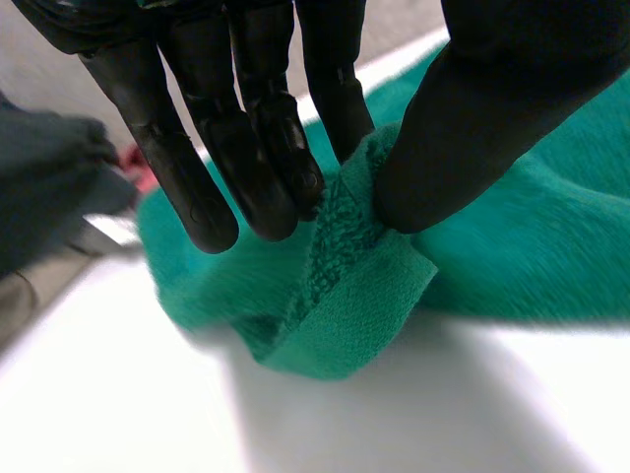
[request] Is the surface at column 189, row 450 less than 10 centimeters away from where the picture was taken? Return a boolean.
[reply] False
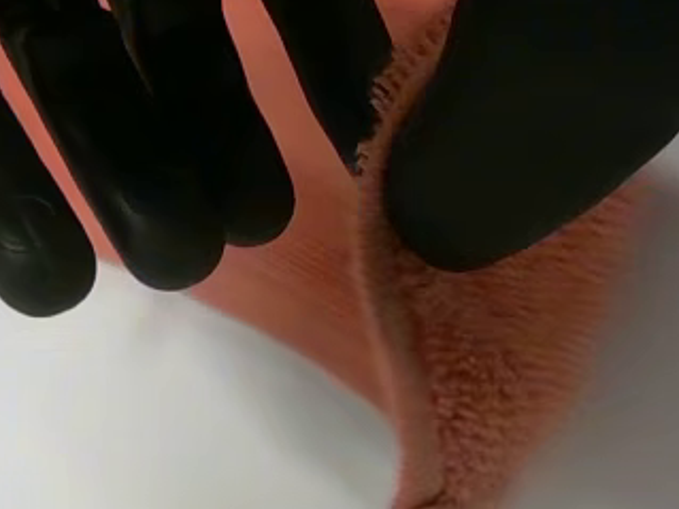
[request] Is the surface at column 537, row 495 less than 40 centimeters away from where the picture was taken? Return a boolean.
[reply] True
